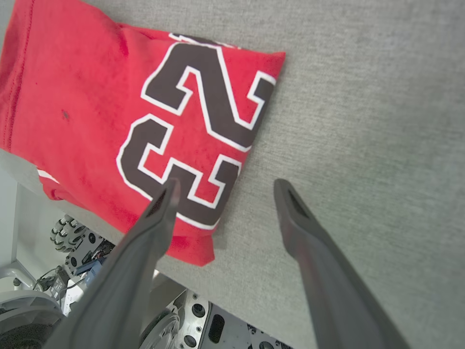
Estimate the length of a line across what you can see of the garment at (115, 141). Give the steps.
True size: about 13.3 cm
Opposite edges: (94, 211), (150, 29)
Size in pixels = sqrt((150 - 94)^2 + (211 - 29)^2) = 190 px
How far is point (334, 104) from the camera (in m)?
0.12
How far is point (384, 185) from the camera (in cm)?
11.8
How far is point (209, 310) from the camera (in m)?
0.42
